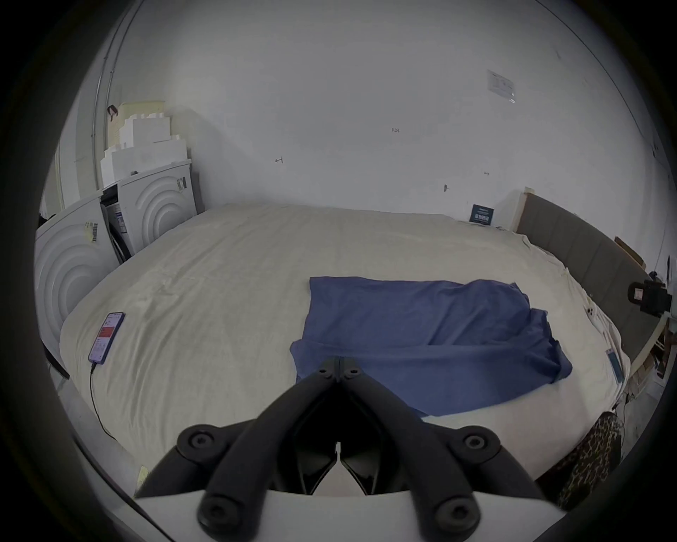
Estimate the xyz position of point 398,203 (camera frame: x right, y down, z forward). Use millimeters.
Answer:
(343, -396, 1089)

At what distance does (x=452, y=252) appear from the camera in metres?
0.65

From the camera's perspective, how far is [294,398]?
69mm

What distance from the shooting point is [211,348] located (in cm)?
29.8

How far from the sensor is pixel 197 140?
0.92 m

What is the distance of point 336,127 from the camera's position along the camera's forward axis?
2.915 ft

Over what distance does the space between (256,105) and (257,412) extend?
134.7 centimetres

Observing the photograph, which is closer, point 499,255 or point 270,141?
point 499,255

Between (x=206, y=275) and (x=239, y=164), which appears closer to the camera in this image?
(x=206, y=275)

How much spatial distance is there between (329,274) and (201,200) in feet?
4.19

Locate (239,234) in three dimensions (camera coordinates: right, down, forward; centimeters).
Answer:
(-37.8, -14.0, 68.9)

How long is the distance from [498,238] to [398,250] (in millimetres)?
669

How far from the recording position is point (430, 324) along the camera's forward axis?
37.2 cm

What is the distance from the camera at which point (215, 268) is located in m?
0.50

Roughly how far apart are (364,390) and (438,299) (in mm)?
423

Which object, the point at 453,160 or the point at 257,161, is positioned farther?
the point at 257,161

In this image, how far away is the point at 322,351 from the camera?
1.053 ft

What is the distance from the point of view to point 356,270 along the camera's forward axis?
0.52 m

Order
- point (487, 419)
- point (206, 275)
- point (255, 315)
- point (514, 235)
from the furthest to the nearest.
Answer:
point (514, 235) > point (206, 275) > point (255, 315) > point (487, 419)

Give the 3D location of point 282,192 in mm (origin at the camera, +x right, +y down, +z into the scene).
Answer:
(-337, -476, 1110)

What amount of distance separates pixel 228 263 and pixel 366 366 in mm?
461

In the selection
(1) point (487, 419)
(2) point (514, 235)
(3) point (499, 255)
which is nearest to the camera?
(1) point (487, 419)

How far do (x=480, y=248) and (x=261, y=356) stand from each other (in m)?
0.85
